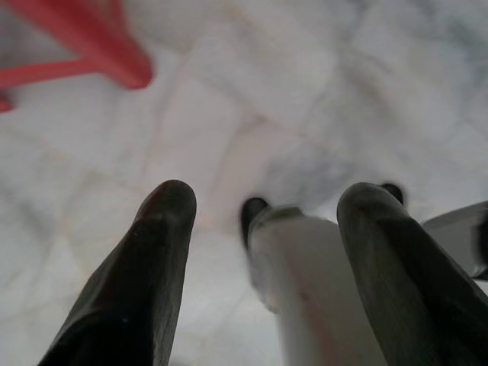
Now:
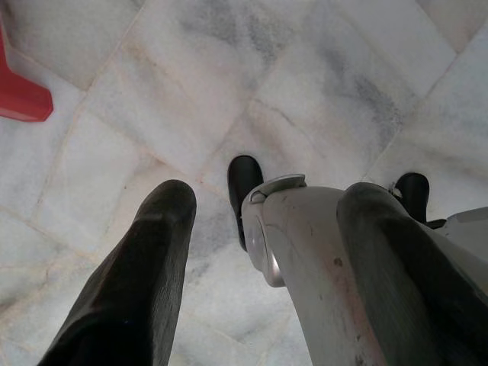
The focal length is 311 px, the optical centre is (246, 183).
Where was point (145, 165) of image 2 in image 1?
[247, 122]
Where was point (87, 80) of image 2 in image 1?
[185, 43]
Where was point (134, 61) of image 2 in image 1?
[230, 21]
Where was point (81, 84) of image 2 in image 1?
[180, 47]
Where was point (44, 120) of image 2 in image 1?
[145, 86]
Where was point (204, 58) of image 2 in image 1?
[298, 13]
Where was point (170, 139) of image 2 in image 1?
[270, 95]
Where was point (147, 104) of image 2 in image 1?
[246, 63]
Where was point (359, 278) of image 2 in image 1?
on the gripper
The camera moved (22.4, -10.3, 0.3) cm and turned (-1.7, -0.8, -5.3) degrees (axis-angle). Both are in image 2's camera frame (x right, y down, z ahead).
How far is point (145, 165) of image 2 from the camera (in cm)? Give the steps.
In image 1: (247, 122)
Lens distortion: small
Corrected for the turn = (247, 122) rotated by (1.7, 0.8, 5.3) degrees = (257, 113)
Shift in x = 257 - 145 = 112 px
Pixels from centre = 257 - 246 = 11 px
Depth = (focal length * move right - pixels from centre * move ahead) / shift = (311 * 22.4 - 11 * 0.3) / 112 = (6966.4 - 3.3) / 112 = 6963.1 / 112 = 62.2 cm
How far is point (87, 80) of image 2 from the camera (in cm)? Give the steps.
In image 1: (185, 43)
Lens distortion: small
Corrected for the turn = (185, 43) rotated by (1.7, 0.8, 5.3) degrees = (202, 27)
Shift in x = 202 - 87 = 115 px
Pixels from centre = 202 - 246 = -44 px
Depth = (focal length * move right - pixels from centre * move ahead) / shift = (311 * 22.4 - (-44) * 0.3) / 115 = (6966.4 - (-13.2)) / 115 = 6979.6 / 115 = 60.7 cm
